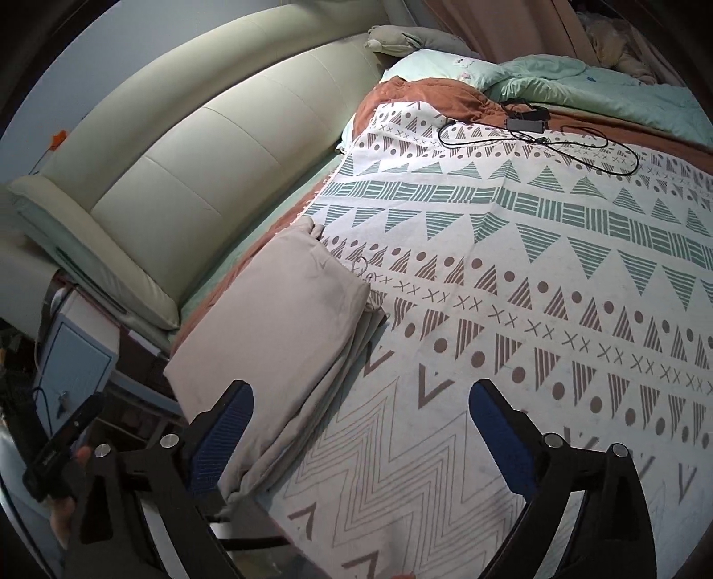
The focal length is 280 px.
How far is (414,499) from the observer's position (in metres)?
0.180

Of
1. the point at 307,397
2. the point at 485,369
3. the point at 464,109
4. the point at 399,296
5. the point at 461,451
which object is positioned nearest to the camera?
the point at 461,451

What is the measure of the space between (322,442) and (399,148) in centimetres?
62.8

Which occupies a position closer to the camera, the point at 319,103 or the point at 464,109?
the point at 464,109

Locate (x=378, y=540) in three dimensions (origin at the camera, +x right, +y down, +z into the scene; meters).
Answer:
(0.016, 0.190, 0.166)

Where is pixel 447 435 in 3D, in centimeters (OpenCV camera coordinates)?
(7.3, 10.5, 20.3)

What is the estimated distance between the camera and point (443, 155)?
49.5 centimetres

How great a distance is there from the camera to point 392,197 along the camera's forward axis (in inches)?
18.69

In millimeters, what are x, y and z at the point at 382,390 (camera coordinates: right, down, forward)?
(22, 78, 256)

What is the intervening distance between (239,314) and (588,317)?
0.456m

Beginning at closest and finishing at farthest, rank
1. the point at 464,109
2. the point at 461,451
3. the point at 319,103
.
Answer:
1. the point at 461,451
2. the point at 464,109
3. the point at 319,103

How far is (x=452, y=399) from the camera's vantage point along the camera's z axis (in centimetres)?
22.0

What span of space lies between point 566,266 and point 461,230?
14.9cm

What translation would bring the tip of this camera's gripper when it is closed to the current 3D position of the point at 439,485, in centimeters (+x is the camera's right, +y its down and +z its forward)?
(6.2, 10.4, 5.0)

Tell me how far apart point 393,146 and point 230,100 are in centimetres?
49.1

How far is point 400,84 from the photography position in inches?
24.76

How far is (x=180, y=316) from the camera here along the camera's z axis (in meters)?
0.615

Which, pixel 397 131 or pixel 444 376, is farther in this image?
pixel 397 131

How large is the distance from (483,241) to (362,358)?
0.206 m

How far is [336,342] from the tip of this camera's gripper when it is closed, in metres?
0.165

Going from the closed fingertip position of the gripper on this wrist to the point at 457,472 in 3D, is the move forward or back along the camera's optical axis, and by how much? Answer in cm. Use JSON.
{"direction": "forward", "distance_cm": 5.0}

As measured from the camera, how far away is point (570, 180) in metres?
0.309

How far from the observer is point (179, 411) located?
55.5 cm

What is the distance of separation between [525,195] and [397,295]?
0.256m

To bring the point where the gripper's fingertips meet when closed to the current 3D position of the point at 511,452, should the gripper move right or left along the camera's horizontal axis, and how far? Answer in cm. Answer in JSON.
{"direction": "right", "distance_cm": 5.0}

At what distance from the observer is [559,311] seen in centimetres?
21.2

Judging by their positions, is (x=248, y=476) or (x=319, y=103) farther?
(x=319, y=103)
